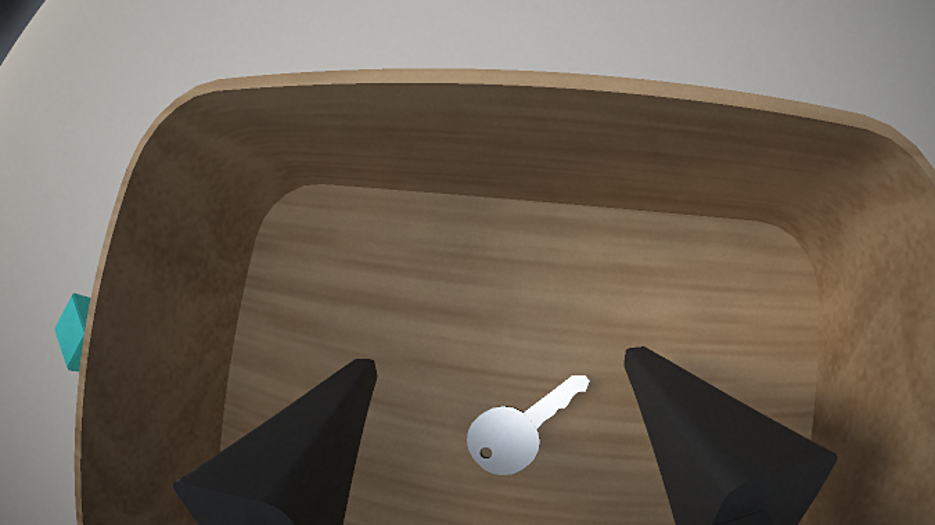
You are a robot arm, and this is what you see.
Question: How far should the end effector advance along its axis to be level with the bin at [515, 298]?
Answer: The axial distance from the jaws to the bin is 23 mm.

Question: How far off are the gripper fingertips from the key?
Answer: The distance separating the key from the fingertips is 24 mm.

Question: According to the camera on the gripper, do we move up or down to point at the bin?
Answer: For the fingers to point right at the bin, the wrist-cam view says move up.

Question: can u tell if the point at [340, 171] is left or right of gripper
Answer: In the photo, the point at [340, 171] is found to the left of the gripper.

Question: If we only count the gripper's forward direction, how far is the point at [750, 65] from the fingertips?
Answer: The gripper's remaining advance to be level with the point at [750, 65] is 70 mm.

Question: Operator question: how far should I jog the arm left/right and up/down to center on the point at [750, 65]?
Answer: You point straight at the point at [750, 65] after moving 115 mm right and 97 mm up.

